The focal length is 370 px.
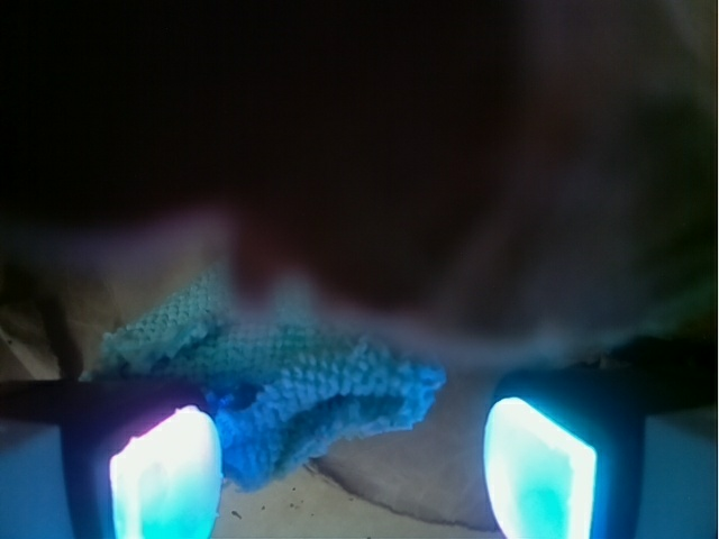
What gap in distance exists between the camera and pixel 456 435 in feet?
0.332

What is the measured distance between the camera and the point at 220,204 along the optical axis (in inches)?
3.85

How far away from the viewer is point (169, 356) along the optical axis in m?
0.089

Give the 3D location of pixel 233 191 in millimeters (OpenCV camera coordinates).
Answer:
(-29, -22, 97)

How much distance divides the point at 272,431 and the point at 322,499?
0.096 feet

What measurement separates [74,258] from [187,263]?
34 mm

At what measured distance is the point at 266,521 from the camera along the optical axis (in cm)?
10.0

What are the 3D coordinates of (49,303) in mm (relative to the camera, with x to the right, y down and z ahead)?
(-83, 8, 100)

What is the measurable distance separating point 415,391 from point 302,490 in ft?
0.141

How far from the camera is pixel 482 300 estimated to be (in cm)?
9.8

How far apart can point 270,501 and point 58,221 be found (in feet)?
0.324

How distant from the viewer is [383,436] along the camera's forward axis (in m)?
0.101

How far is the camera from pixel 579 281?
97mm

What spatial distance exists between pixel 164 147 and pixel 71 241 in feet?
0.125

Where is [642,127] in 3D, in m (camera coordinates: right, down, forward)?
(0.078, -0.038, 0.089)

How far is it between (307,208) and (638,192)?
0.088 m

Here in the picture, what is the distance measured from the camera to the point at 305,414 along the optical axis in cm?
9.1

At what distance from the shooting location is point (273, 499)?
3.96 inches
